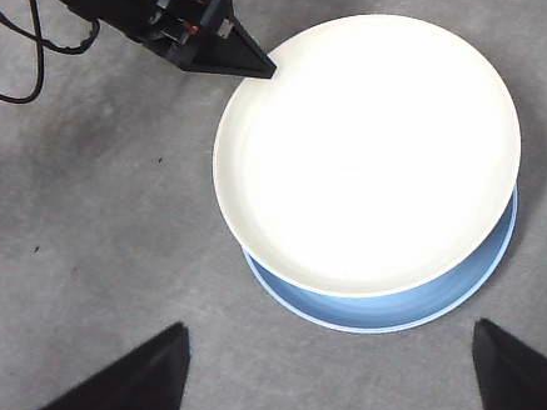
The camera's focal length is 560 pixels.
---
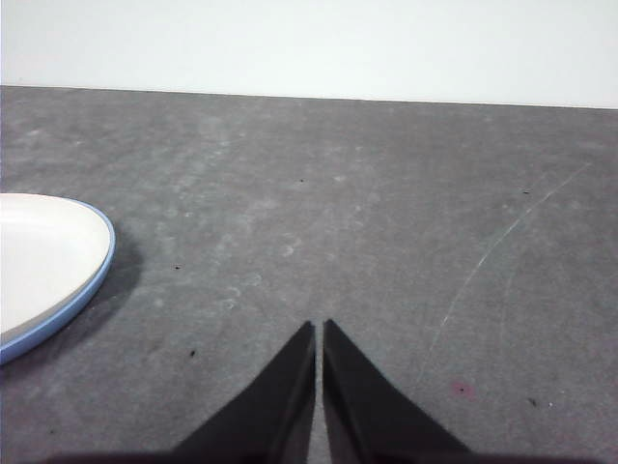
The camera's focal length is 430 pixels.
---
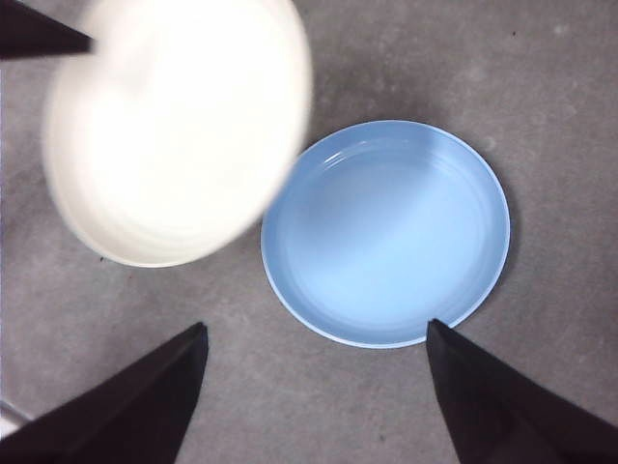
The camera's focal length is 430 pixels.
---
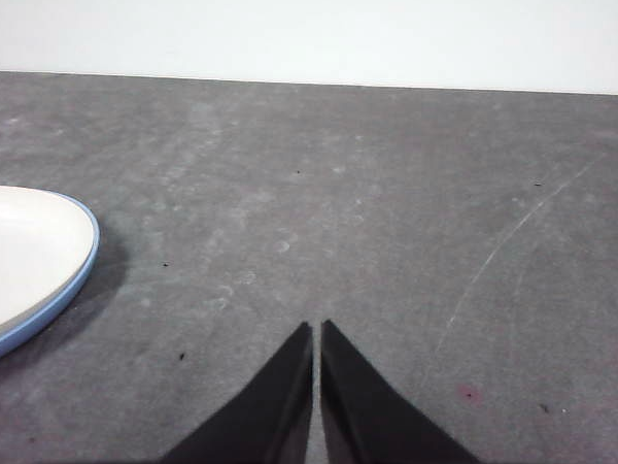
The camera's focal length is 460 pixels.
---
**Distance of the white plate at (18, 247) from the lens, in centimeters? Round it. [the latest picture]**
35 centimeters

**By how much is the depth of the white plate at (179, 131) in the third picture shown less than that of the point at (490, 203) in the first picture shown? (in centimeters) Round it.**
7 centimeters

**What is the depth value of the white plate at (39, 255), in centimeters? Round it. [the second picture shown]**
34 centimeters

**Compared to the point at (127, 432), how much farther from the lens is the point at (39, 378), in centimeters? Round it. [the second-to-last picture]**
32 centimeters

